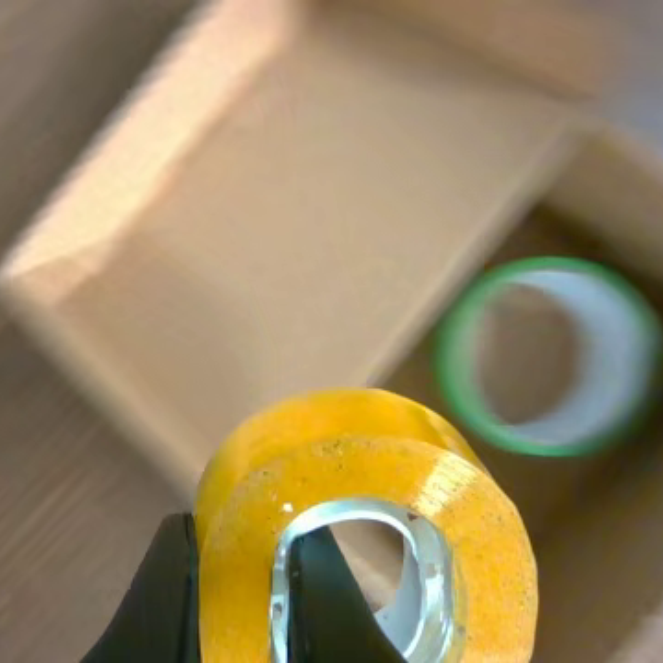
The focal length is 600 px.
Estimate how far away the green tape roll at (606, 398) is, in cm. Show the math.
True span ≈ 9.2 cm
Edges: (550, 258), (550, 455)
Span in pixels = 455 - 258 = 197 px
Distance = focal length * true span / span in pixels = 600 * 9.2 / 197 = 28.0 cm
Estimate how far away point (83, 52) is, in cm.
33.5
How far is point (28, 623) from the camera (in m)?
0.333
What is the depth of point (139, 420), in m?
0.242
